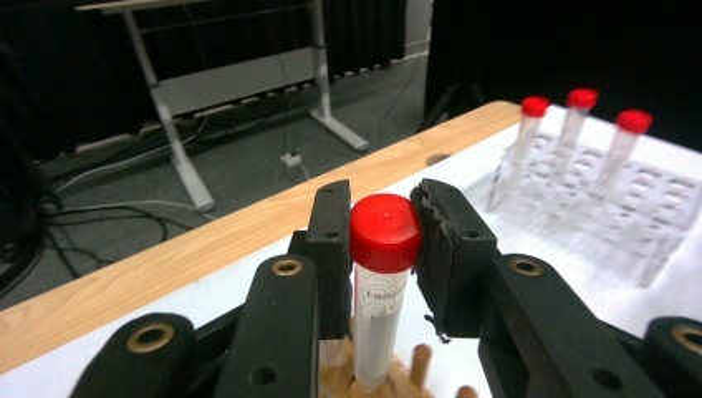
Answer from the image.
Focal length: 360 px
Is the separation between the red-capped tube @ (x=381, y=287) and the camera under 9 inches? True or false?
true
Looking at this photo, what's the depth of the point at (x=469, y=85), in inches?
around 59.2 inches
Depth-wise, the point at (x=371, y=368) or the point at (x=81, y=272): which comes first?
the point at (x=371, y=368)
